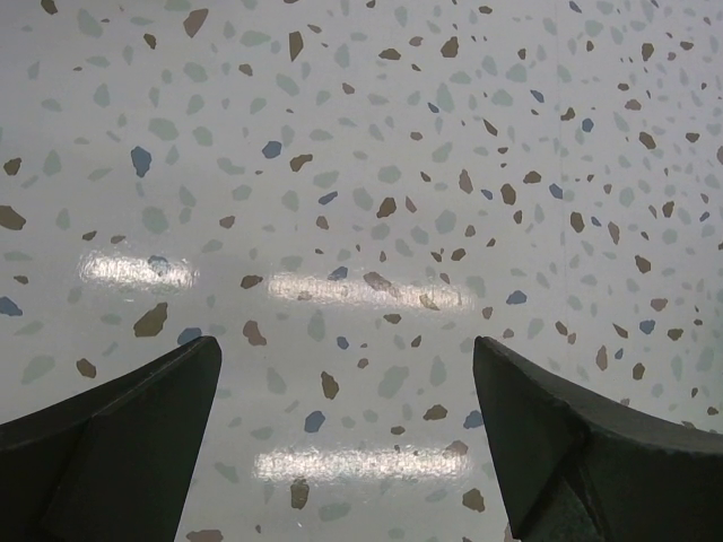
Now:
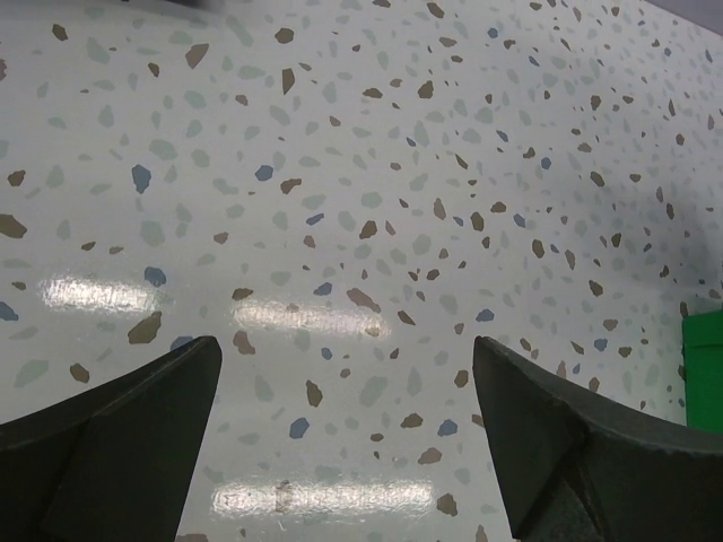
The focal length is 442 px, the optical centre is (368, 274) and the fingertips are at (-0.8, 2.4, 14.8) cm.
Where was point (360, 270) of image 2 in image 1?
[378, 252]
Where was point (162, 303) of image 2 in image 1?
[167, 293]
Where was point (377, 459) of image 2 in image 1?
[398, 452]
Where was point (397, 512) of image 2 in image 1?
[420, 507]
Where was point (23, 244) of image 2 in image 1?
[22, 236]
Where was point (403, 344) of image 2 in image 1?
[426, 331]
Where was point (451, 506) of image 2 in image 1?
[478, 501]
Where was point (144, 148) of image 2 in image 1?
[143, 128]
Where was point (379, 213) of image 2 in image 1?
[398, 189]
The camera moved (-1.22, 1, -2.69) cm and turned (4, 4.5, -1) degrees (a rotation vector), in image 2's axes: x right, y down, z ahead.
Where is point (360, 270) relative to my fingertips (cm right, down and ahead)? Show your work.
Same point in image 1: (378, 252)
Lens distortion: small
Corrected for the turn = (378, 252) rotated by (-4, -4.5, 1) degrees = (343, 283)
Disparity in x = 343 - 360 = -17 px
Pixels from centre = 343 - 368 = -25 px
Depth = (focal length * move right - pixels from centre * move ahead) / disparity = (442 * (-1.22) - (-25) * (-2.69)) / (-17) = (-539.24 - 67.25) / (-17) = -606.49 / (-17) = 35.7 cm
Right of the camera = (x - centre x) * depth / focal length = (360 - 368) * 35.7 / 442 = -0.6 cm
Down from the camera = (y - centre y) * depth / focal length = (270 - 274) * 35.7 / 442 = -0.3 cm
Offset = (right, down, depth) - fingertips = (-0.6, -0.3, 35.7) - (-0.8, 2.4, 14.8) = (0.2, -2.7, 20.9) cm
If I closed now, would that point be between the fingertips? no
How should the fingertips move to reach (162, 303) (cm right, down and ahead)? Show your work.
Same point in image 1: (167, 293)
Lens distortion: small
Corrected for the turn = (167, 293) rotated by (-4, -4.5, 1) degrees = (122, 321)
Disparity in x = 122 - 162 = -40 px
Pixels from centre = 122 - 368 = -246 px
Depth = (focal length * move right - pixels from centre * move ahead) / disparity = (442 * (-1.22) - (-246) * (-2.69)) / (-40) = (-539.24 - 661.74) / (-40) = -1200.98 / (-40) = 30.0 cm
Right of the camera ~ -14.2 cm
Down from the camera ~ 2.0 cm
Offset = (right, down, depth) - fingertips = (-14.2, 2.0, 30.0) - (-0.8, 2.4, 14.8) = (-13.4, -0.4, 15.2) cm
If I closed now, would that point be between the fingertips? no
